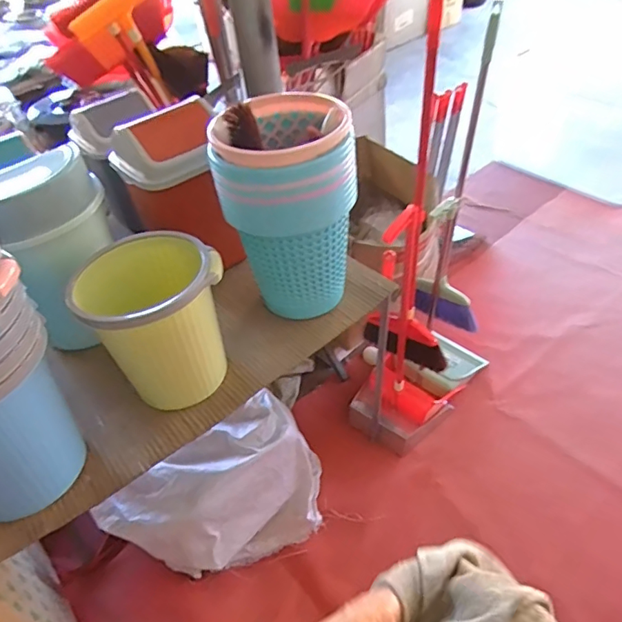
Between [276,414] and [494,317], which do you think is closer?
[276,414]

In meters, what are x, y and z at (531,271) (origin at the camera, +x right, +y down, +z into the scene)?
(0.884, -0.159, 2.058)

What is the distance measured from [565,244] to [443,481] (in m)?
1.239

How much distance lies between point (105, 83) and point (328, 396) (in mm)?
1253

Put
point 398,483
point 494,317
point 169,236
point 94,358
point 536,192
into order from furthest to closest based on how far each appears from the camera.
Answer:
point 536,192 > point 494,317 > point 398,483 > point 94,358 > point 169,236

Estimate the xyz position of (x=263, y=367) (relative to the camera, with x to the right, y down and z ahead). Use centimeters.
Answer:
(-9.1, 10.8, 98.9)

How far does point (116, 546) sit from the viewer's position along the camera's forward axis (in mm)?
1425

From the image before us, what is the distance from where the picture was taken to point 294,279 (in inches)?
39.84

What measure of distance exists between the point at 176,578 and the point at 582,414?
1305 millimetres

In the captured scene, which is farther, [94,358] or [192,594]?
[192,594]

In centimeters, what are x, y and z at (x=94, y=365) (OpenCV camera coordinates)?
(-47.3, 12.0, 112.2)

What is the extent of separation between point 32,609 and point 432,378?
1244 millimetres

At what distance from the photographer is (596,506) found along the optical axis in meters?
1.427

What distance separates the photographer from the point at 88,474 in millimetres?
863

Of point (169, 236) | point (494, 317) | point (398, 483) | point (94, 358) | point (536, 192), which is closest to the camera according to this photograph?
point (169, 236)

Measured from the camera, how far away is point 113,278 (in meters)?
0.911

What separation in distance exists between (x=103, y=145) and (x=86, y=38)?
0.446 m

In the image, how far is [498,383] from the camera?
171.3 cm

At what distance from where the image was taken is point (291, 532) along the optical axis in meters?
1.428

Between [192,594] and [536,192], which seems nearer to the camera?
[192,594]

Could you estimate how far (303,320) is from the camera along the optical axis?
3.689 ft

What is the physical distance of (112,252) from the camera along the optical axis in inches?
35.47

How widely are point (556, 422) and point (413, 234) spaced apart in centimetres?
83.1
